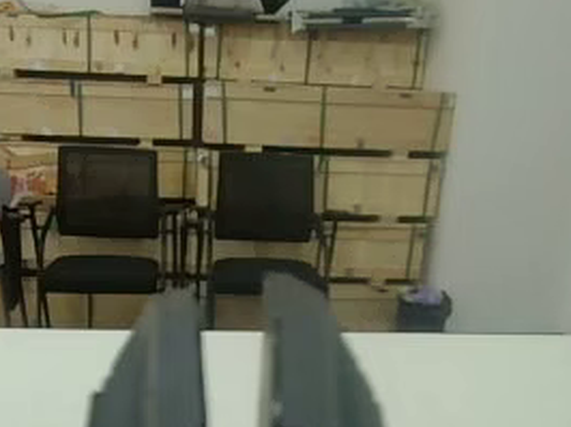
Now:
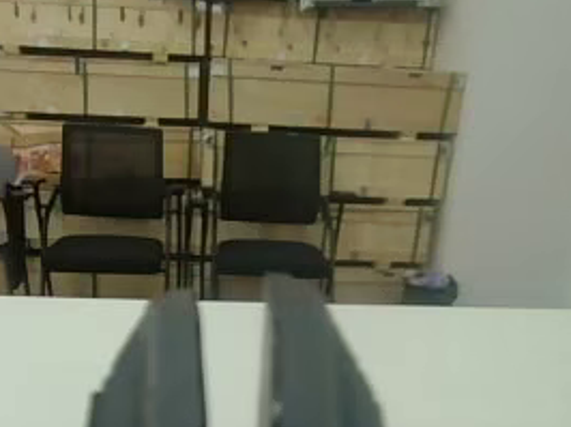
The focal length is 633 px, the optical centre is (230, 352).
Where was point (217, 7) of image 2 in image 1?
[210, 30]
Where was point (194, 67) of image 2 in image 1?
[188, 89]
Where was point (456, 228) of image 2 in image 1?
[448, 244]
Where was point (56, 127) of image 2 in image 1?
[52, 149]
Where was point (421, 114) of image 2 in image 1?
[413, 133]
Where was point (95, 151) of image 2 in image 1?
[90, 172]
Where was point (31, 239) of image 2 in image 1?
[27, 260]
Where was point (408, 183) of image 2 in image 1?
[401, 200]
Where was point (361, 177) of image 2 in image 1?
[354, 195]
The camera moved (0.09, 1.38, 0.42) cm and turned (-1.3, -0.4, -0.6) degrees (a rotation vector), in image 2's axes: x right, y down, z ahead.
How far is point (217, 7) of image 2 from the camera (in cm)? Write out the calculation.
Same point in image 1: (210, 30)
Lens distortion: small
Without the rotation = (210, 30) rotated by (1.3, 0.4, 0.6) degrees = (218, 12)
Shift in y = 12 - 7 = 5 px, too small to triangulate
Estimated depth ≈ 230.4 cm
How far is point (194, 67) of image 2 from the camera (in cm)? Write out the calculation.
Same point in image 1: (188, 89)
Lens distortion: small
Without the rotation = (188, 89) rotated by (1.3, 0.4, 0.6) degrees = (195, 72)
Shift in y = 72 - 67 = 5 px, too small to triangulate
Estimated depth ≈ 234.3 cm
